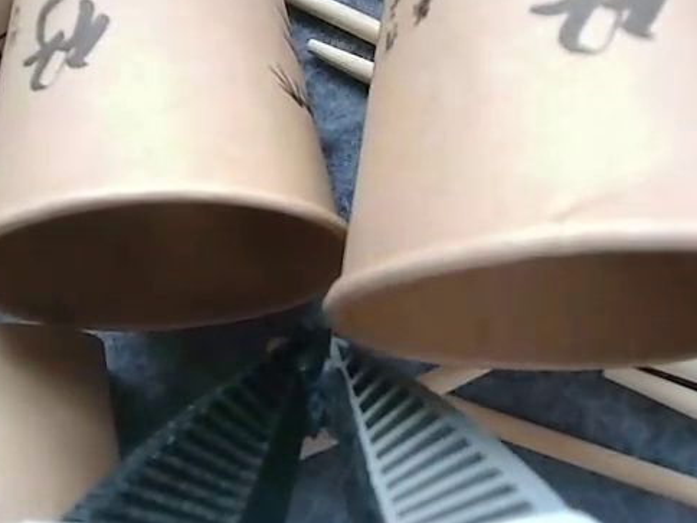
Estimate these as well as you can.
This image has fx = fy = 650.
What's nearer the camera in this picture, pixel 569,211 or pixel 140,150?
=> pixel 569,211
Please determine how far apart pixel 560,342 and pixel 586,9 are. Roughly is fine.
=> roughly 68 millimetres
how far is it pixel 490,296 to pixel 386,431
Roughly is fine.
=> roughly 43 millimetres
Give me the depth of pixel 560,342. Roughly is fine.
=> roughly 127 millimetres
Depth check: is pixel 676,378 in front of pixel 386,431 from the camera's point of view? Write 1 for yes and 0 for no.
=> 0
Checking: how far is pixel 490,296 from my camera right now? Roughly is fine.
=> roughly 133 millimetres
